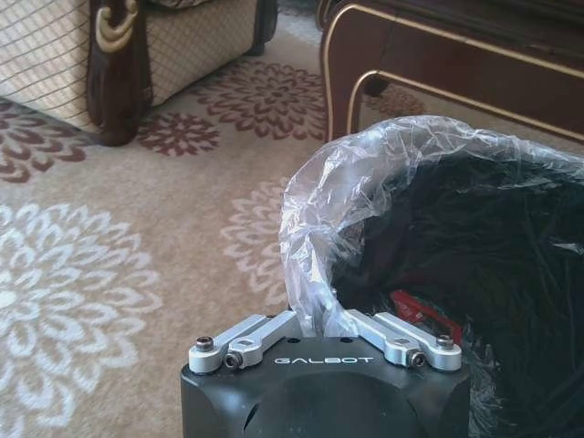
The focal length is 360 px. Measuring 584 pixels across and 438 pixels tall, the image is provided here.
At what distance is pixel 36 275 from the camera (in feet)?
1.913

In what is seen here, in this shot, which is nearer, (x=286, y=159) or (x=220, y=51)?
(x=286, y=159)

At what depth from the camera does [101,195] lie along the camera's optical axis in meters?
0.737

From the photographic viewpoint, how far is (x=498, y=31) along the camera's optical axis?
0.557m

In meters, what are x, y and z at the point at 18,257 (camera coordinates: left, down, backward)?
(0.463, 0.056, -0.599)

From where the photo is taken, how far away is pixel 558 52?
549 millimetres

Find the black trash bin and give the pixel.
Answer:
(456, 237)

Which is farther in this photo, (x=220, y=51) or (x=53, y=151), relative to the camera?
(x=220, y=51)

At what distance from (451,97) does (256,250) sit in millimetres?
461

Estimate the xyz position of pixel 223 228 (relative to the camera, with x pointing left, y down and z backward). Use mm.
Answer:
(145, 8, -738)

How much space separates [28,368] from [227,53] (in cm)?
105.6

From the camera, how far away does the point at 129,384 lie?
494mm

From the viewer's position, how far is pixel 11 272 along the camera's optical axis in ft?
1.895

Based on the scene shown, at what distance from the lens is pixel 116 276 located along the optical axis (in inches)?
24.09

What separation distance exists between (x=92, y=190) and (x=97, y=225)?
107mm

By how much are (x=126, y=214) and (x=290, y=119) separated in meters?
0.606

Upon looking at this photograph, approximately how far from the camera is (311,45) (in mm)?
1670

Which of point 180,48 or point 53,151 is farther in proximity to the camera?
point 180,48
